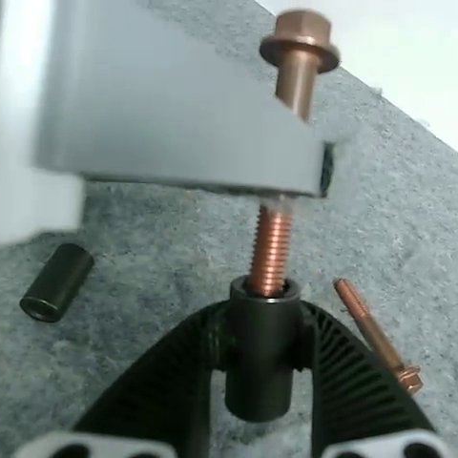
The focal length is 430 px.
<question>Quick question, how long is the spare sleeve at (57, 281)?</question>
<answer>About 1.5 in</answer>
<question>Which is closer to where the photo was taken from, the black sleeve at (261, 354) or the spare sleeve at (57, 281)?</question>
<answer>The black sleeve</answer>
<question>The spare sleeve at (57, 281) from the black sleeve at (261, 354), distance?</question>
<answer>About 4.8 in</answer>
